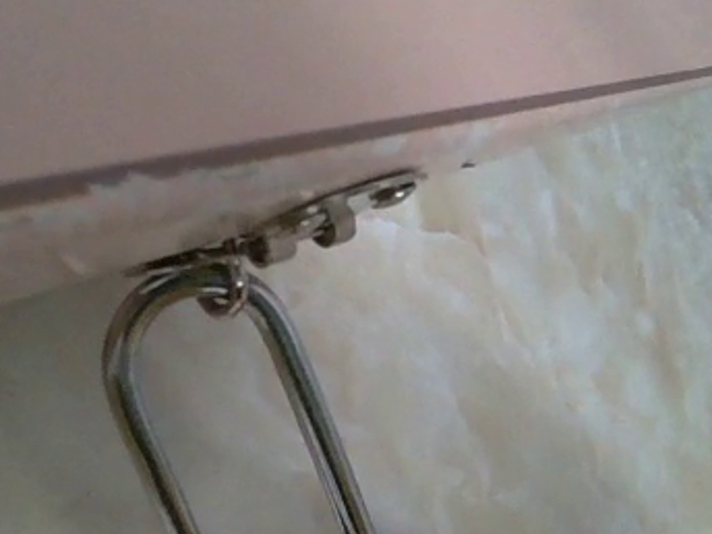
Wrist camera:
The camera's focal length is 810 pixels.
The spot at pixel x=557, y=427 or the spot at pixel x=377, y=21: which one is farther away from the camera? Answer in a sentence.
Between the spot at pixel x=377, y=21 and the spot at pixel x=557, y=427, the one that lies farther from the camera is the spot at pixel x=557, y=427.
Estimate how far from the lens the spot at pixel x=406, y=61 is. Use centimeters. Answer in a sentence.
From the viewpoint of this photo, the spot at pixel x=406, y=61 is 8.2 cm away.
Okay, how far behind the spot at pixel x=309, y=323 does the spot at pixel x=543, y=394 sit (centimeters)? Answer in a sentence.
Compared with the spot at pixel x=309, y=323, the spot at pixel x=543, y=394 is farther from the lens by 8.0 cm.
Going by depth from the camera, is the spot at pixel x=655, y=3 the nearer one relative to the spot at pixel x=526, y=359? Return a boolean.
true
Taking depth into account, what's the distance between the spot at pixel x=526, y=359 and the spot at pixel x=557, y=427 (centimeters)? Answer in a sentence.
The distance of the spot at pixel x=526, y=359 from the spot at pixel x=557, y=427 is about 2.7 cm.
